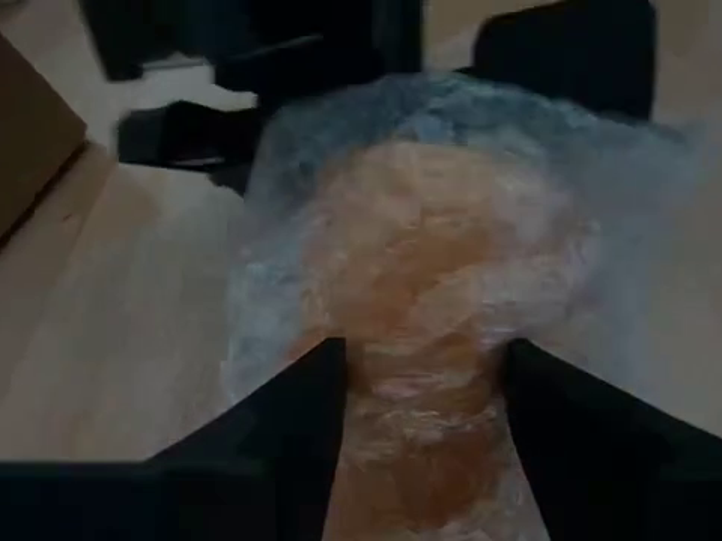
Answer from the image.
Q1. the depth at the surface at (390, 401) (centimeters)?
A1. 10.6 centimeters, roughly.

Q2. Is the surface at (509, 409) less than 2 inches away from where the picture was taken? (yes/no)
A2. No.

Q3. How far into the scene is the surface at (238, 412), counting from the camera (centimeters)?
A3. It's 7.1 centimeters away.

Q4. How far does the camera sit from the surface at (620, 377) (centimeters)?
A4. Close to 18.0 centimeters.

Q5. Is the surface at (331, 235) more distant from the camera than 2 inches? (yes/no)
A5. Yes.

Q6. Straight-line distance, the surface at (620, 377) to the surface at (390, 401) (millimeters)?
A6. Best guess: 119 millimeters.

